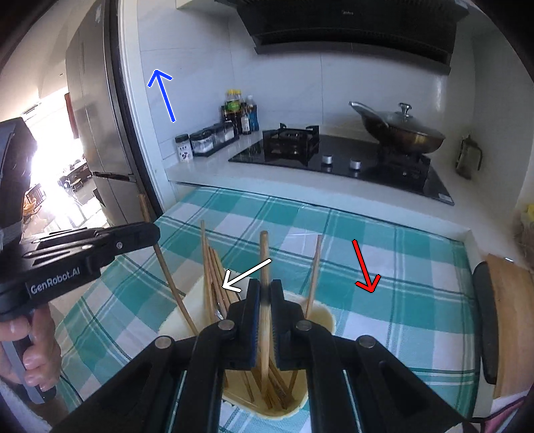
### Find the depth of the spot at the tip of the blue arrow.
The spot at the tip of the blue arrow sits about 50.7 cm away.

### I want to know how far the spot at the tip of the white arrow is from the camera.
Approximately 22.8 cm.

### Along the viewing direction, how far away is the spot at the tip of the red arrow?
I'd say 32.7 cm.

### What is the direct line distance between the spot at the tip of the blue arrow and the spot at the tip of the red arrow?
My estimate is 93.7 cm.

